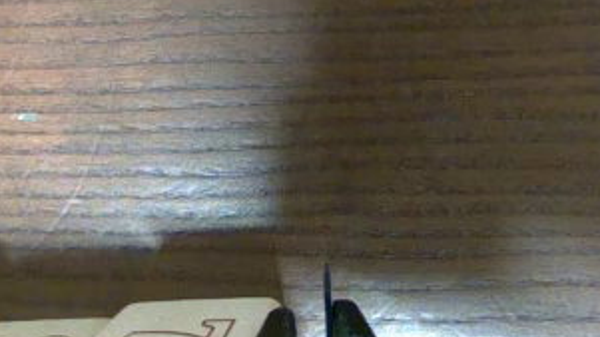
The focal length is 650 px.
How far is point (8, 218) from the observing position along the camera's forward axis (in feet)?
0.399

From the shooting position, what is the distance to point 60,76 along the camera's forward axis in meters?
0.114

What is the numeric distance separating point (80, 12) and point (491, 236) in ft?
0.261

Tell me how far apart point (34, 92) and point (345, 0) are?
0.058m

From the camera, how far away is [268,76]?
4.24 inches

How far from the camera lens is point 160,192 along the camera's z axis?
115 millimetres

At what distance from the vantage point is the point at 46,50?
0.373ft

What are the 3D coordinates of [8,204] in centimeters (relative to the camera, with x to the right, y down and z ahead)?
(-5.5, 0.7, 12.1)

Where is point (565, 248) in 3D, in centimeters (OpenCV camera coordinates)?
(4.3, 1.3, 10.5)

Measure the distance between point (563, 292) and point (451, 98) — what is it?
3.6 cm

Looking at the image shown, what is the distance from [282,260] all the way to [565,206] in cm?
4.7

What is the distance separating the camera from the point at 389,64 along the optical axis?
0.341 ft

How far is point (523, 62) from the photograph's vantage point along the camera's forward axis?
10.0 cm

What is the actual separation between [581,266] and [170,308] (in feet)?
0.226

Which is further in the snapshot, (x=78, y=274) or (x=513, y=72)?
(x=78, y=274)

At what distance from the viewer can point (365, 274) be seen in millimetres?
112

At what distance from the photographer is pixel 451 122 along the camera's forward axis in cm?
10.4

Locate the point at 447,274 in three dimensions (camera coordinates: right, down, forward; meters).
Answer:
(0.025, 0.017, 0.109)
